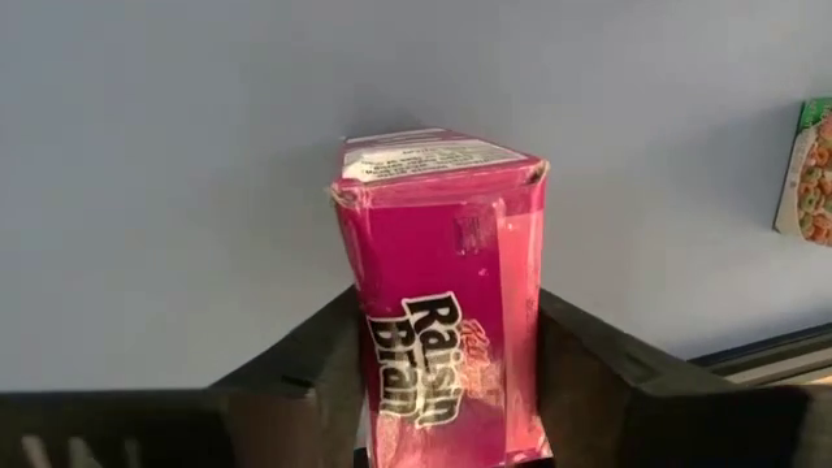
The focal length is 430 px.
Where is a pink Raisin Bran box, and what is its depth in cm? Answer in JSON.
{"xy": [437, 193], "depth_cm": 7.6}
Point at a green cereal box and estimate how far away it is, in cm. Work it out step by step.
Position in the image: (804, 212)
Edges: (803, 104), (803, 238)
Span in the image = 238 - 104 = 134 px
Real span ≈ 7.1 cm
Distance from the camera = focal length × real span / span in the image = 430 × 7.1 / 134 = 22.8 cm
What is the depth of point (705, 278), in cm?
24.7
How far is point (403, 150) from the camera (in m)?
0.113
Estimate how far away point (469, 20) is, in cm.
19.3
